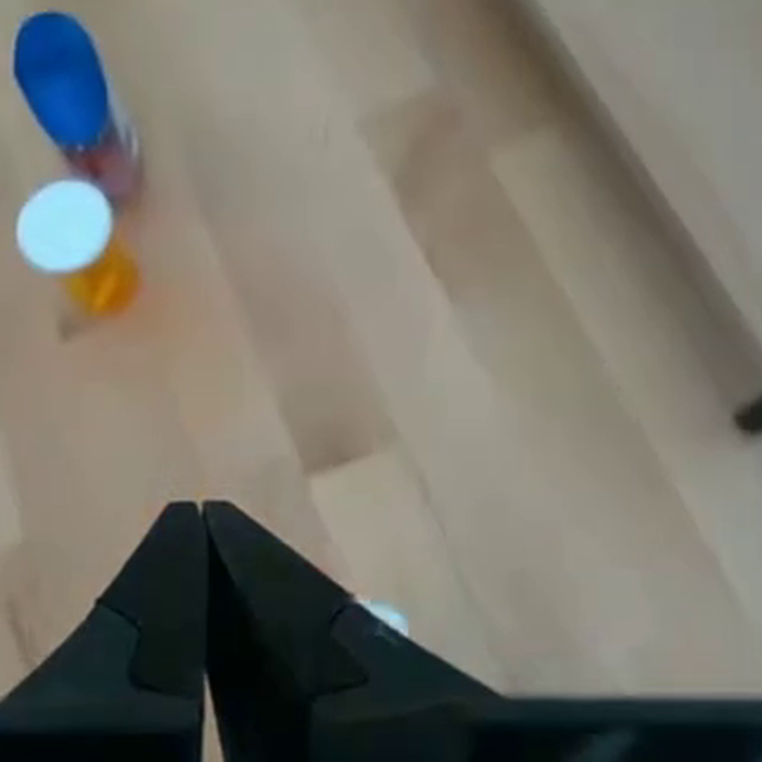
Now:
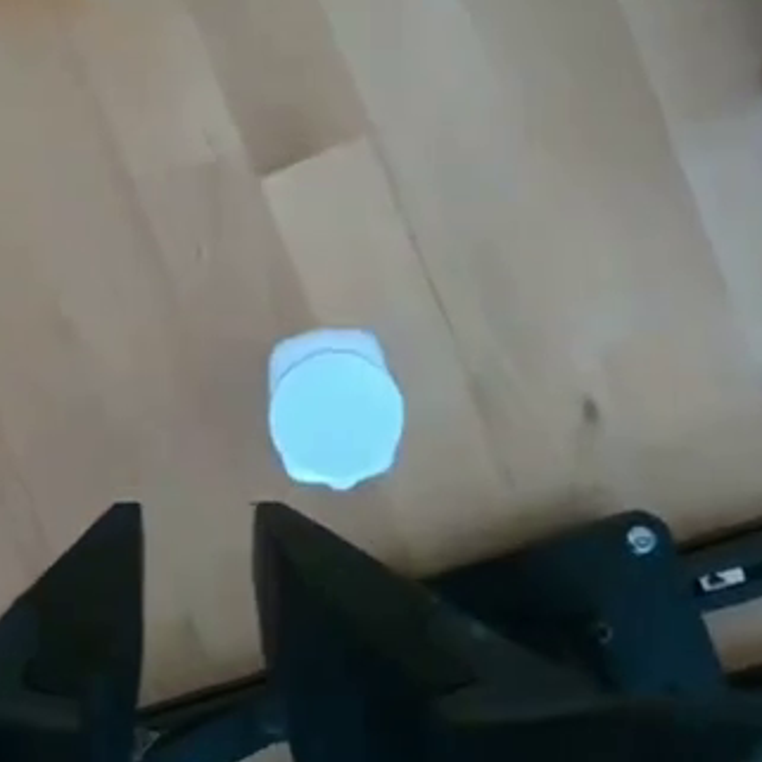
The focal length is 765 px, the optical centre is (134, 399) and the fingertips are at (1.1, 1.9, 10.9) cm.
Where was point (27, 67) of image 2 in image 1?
[123, 379]
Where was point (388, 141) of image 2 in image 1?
[416, 453]
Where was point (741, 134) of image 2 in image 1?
[726, 468]
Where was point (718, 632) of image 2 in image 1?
out of view
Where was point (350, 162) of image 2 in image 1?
[384, 468]
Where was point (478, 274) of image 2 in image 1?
[504, 572]
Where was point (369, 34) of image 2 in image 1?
[396, 370]
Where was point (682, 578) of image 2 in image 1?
out of view
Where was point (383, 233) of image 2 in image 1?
[417, 531]
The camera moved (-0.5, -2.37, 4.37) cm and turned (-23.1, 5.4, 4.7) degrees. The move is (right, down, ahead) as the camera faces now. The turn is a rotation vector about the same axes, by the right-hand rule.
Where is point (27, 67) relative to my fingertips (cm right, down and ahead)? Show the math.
In image 1: (123, 379)
Lens distortion: small, but there's too little parallax to triangulate reliably
Depth ≈ 29.6 cm
Right of the camera = (x − centre x) × depth ÷ focal length = (27 − 134) × 29.6 ÷ 765 = -4.1 cm
Down from the camera = (y − centre y) × depth ÷ focal length = (67 − 399) × 29.6 ÷ 765 = -12.8 cm
Offset = (right, down, depth) − fingertips = (-4.1, -12.8, 29.6) − (1.1, 1.9, 10.9) = (-5.2, -14.7, 18.7) cm
If I closed now, would that point be between the fingertips? no
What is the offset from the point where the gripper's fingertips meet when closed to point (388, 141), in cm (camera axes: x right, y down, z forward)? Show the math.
In image 1: (416, 453)
Lens distortion: small
Corrected for the turn = (416, 453) rotated by (23.1, -5.4, -4.7) degrees = (341, 116)
Parallax in x = 341 − 388 = -47 px
Pixels from centre = 341 − 134 = 207 px
Depth = (focal length × move right − pixels from centre × move ahead) ÷ parallax = (765 × (-0.5) − 207 × 4.37) ÷ (-47) = (-382.5 − 904.59) ÷ (-47) = -1287.09 ÷ (-47) = 27.4 cm
Right of the camera = (x − centre x) × depth ÷ focal length = (388 − 134) × 27.4 ÷ 765 = 9.1 cm
Down from the camera = (y − centre y) × depth ÷ focal length = (141 − 399) × 27.4 ÷ 765 = -9.2 cm
Offset = (right, down, depth) − fingertips = (9.1, -9.2, 27.4) − (1.1, 1.9, 10.9) = (8.0, -11.1, 16.5) cm
If I closed now, would that point be between the fingertips? no
